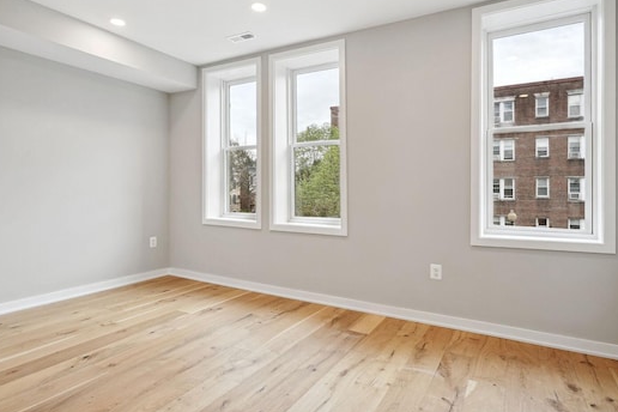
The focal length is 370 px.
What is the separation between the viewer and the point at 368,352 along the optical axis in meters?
2.54

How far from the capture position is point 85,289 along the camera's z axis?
3.85m

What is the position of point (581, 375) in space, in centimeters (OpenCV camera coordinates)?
(163, 101, 223)

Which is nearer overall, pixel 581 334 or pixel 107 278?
pixel 581 334

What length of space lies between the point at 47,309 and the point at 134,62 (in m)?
2.47

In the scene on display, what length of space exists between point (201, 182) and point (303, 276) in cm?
173

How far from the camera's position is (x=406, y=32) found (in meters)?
3.06

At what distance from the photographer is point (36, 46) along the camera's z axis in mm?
3080

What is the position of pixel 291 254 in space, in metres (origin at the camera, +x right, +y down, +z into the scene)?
(-0.18, 0.49, 3.75)

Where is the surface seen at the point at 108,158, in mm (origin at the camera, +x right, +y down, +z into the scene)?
(-2212, -526, 4018)

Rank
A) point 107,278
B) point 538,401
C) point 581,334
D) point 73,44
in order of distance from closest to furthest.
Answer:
point 538,401 < point 581,334 < point 73,44 < point 107,278

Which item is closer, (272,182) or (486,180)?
(486,180)

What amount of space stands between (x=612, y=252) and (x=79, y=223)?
4594mm

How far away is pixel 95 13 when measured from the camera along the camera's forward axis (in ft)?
9.86

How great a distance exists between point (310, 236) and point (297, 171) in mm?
778

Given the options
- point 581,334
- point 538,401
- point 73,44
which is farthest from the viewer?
point 73,44

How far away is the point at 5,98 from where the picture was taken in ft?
10.5

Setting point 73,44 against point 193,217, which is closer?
point 73,44

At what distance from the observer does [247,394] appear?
2023 millimetres

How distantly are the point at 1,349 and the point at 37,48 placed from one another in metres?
2.44

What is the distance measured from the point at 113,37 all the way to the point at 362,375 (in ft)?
11.8

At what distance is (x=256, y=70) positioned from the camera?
3.90 metres

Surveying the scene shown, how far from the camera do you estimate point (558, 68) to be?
2.72 metres
